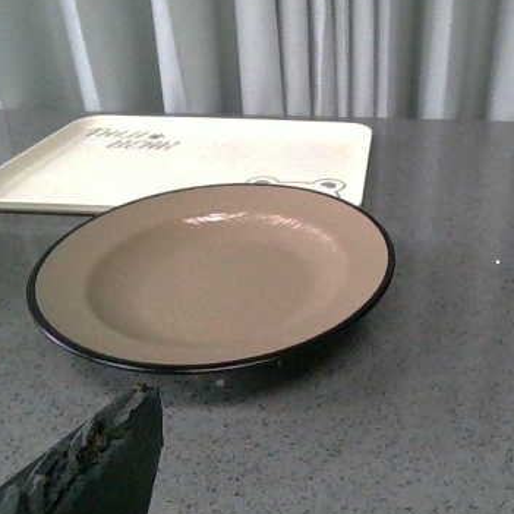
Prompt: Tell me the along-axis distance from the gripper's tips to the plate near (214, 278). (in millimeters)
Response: Close to 271mm.

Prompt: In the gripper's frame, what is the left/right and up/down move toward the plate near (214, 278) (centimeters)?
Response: The gripper should go 9.5cm to the left and 13.8cm down.

